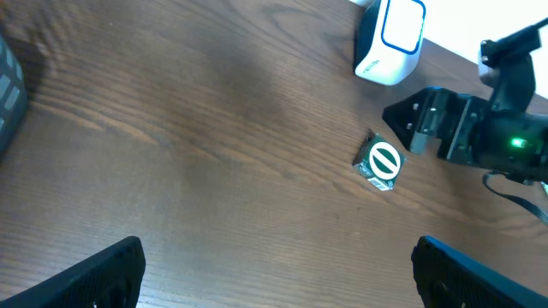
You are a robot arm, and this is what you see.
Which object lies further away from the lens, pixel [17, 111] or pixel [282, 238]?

Pixel [282, 238].

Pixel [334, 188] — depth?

Around 403 millimetres.

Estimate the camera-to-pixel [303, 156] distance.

Around 398 millimetres.

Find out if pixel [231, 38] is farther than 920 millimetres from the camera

No.

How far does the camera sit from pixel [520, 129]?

Around 237 millimetres.

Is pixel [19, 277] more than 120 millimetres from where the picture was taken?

Yes.

